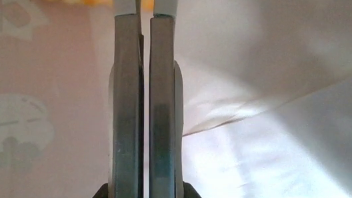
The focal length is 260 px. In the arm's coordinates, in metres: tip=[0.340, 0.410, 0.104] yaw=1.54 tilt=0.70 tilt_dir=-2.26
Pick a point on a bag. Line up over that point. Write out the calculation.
Bag: pixel (249, 30)
Where the gripper would land: (224, 147)
Error right in the picture ≈ 0.015 m
Error up in the picture ≈ 0.073 m
Picture right, in the arm's axes = (cos(yaw), sin(yaw)) = (cos(1.54), sin(1.54)) = (0.031, 1.000)
Picture up, in the arm's axes = (-sin(yaw), cos(yaw)) = (-1.000, 0.031)
Move = error right × picture right + error up × picture up = 0.015 × (0.031, 1.000) + 0.073 × (-1.000, 0.031) = (-0.073, 0.017) m
Goal = tip + move = (0.340, 0.410) + (-0.073, 0.017) = (0.267, 0.427) m
Length of the move = √((-0.073)² + 0.017²) = 0.075 m
Lined up before moving (within 0.02 m)? 0.075 ≥ 0.02, so no
